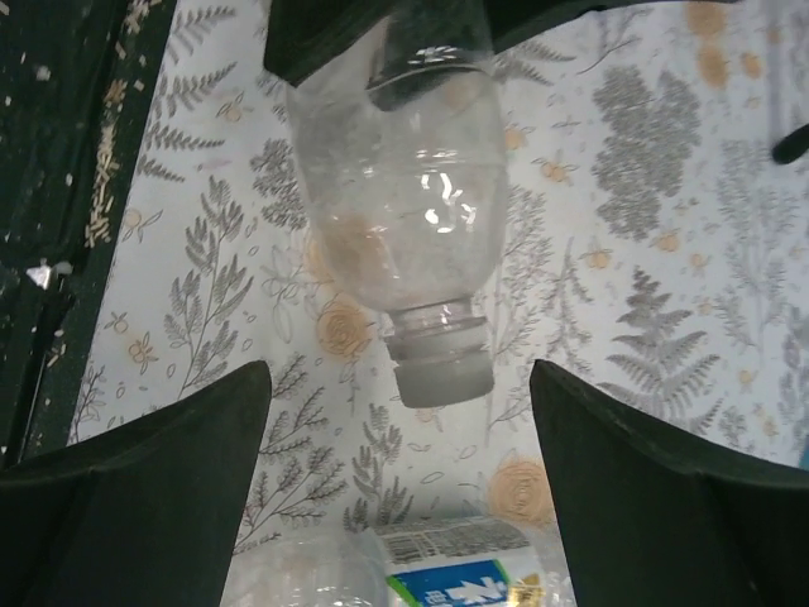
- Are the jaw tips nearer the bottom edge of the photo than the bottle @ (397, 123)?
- Yes.
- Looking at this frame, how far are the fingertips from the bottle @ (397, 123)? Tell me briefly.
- Around 7.0 cm to the bottle @ (397, 123).
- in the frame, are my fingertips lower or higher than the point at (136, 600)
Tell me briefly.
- The fingertips are higher in the frame.
